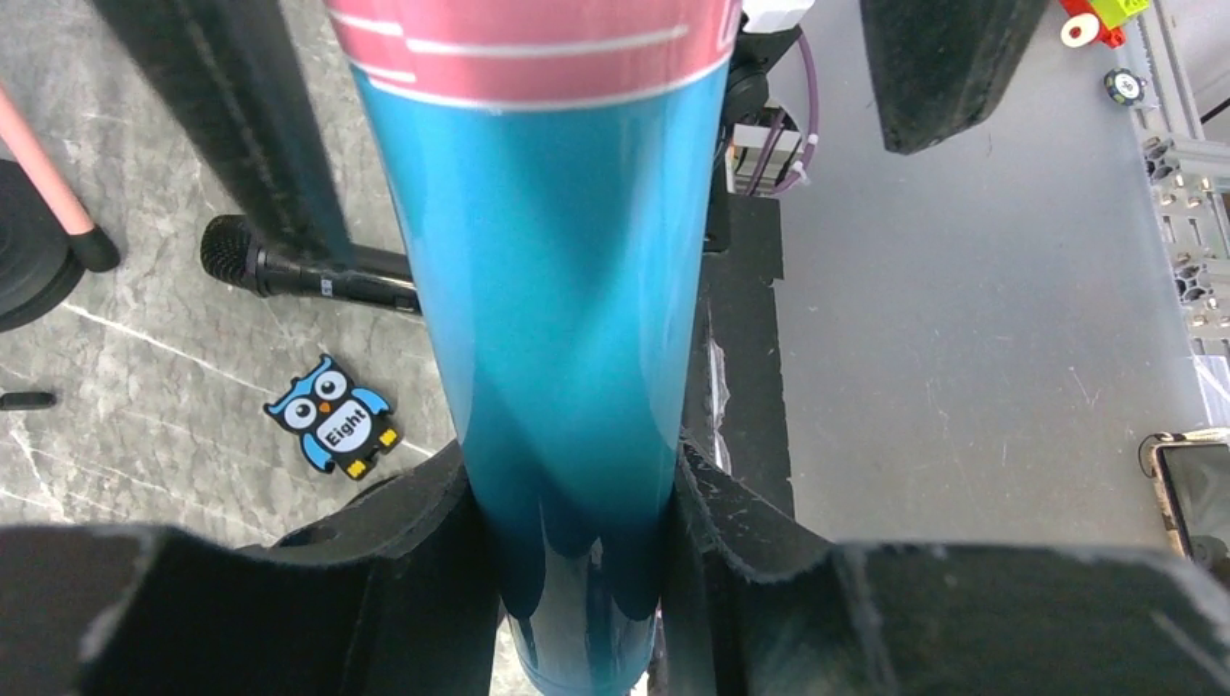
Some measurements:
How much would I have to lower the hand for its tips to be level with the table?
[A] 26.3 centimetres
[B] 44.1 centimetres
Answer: [A]
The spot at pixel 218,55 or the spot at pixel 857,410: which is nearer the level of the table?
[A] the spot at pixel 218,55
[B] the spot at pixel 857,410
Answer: [B]
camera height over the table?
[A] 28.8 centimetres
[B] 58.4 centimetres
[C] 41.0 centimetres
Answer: [C]
